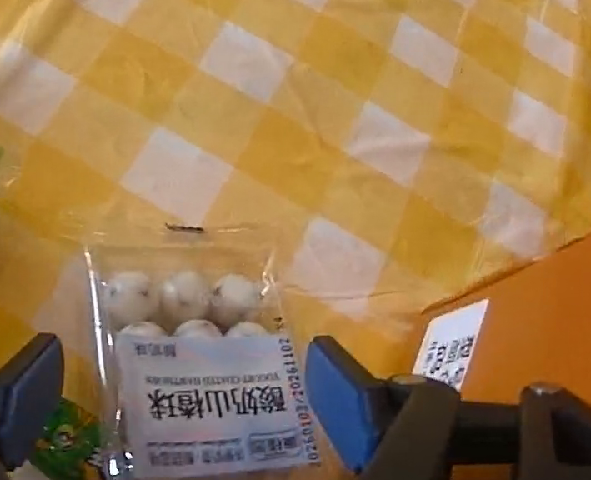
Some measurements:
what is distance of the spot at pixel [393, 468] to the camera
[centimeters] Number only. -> 7
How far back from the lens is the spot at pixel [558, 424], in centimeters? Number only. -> 9
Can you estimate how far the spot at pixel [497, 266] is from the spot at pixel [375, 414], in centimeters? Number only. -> 15
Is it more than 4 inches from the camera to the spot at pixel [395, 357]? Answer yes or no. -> yes
